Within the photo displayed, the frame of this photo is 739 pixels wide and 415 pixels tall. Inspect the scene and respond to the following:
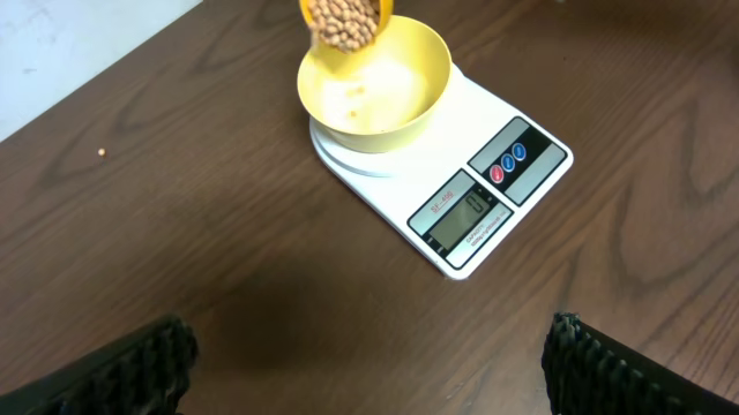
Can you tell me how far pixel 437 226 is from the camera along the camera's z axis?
292 millimetres

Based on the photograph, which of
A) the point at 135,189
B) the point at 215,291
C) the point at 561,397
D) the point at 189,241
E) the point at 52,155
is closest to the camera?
the point at 561,397

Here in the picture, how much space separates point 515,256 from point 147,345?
10.59 inches

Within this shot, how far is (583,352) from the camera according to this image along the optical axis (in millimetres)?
80

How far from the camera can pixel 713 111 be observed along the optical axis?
1.084 ft

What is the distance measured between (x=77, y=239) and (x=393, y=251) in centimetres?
29.5

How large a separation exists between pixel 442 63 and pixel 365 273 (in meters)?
0.17

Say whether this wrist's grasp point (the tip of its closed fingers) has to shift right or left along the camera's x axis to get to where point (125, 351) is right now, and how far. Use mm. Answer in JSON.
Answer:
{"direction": "left", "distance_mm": 48}

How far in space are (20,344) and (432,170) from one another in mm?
371

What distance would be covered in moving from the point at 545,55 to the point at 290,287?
0.34 m

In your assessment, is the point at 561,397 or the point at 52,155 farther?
the point at 52,155

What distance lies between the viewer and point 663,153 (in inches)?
12.52

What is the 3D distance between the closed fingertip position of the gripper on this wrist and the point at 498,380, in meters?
0.20

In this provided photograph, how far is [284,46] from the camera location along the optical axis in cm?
43.1

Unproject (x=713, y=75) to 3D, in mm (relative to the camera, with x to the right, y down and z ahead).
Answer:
(319, -124, 347)

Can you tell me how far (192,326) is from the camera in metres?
0.30

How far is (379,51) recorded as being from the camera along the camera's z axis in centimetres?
32.8

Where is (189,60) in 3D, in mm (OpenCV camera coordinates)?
(-215, -175, 439)

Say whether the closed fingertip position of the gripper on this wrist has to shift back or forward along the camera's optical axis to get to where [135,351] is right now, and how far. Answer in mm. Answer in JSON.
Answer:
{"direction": "back", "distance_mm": 21}

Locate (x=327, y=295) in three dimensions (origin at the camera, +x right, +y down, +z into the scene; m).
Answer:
(-0.035, 0.069, 0.297)

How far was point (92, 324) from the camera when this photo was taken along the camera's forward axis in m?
0.31

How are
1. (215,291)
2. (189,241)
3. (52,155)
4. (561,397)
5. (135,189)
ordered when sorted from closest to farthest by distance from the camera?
(561,397)
(215,291)
(189,241)
(135,189)
(52,155)

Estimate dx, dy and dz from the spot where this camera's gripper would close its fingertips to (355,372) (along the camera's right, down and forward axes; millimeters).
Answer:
(-11, 85, 174)

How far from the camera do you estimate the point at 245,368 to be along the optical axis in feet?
0.92

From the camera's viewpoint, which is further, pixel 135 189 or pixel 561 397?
pixel 135 189

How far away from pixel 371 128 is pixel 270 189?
113mm

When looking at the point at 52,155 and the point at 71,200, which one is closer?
the point at 71,200
